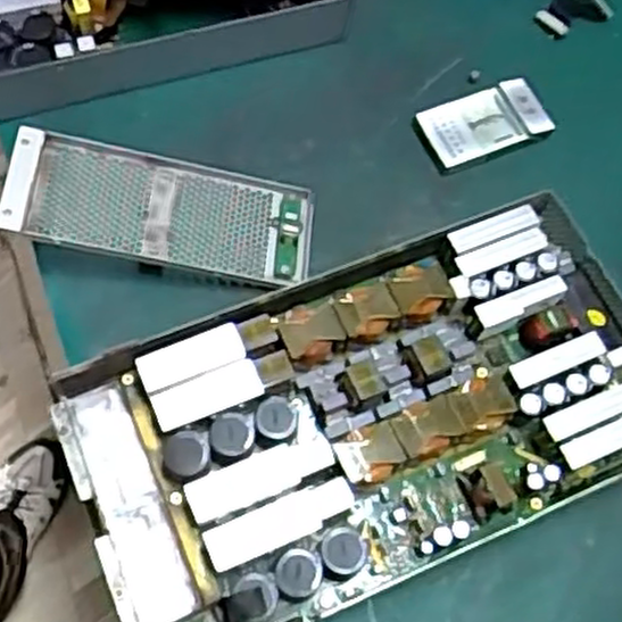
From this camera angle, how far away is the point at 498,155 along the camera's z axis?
704 millimetres

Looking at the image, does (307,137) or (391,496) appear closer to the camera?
(391,496)

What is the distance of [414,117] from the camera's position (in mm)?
718

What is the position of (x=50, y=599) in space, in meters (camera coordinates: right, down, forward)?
(-0.370, 0.410, 1.239)

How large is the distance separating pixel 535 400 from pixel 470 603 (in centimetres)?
13.8

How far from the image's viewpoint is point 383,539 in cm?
57.9

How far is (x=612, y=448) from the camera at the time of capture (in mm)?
586

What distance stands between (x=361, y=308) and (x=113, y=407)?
7.33 inches

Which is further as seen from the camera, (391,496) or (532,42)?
(532,42)

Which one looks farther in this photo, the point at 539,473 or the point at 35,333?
the point at 35,333

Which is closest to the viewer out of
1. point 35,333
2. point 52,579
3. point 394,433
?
point 394,433

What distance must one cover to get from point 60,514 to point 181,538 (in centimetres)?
76.1

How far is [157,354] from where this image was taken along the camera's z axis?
58.4cm

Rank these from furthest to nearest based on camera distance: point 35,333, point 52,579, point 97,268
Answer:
point 35,333
point 52,579
point 97,268

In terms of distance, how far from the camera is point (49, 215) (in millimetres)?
607

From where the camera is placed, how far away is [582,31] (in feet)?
2.522

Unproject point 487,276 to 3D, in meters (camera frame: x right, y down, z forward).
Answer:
(0.126, -0.025, 0.628)

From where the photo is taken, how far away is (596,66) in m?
0.753

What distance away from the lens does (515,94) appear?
72.0 centimetres

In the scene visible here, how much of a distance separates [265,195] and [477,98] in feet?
0.653

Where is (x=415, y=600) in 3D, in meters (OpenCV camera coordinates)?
(0.068, 0.188, 0.574)

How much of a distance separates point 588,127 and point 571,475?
301 mm

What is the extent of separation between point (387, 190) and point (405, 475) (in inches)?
9.05
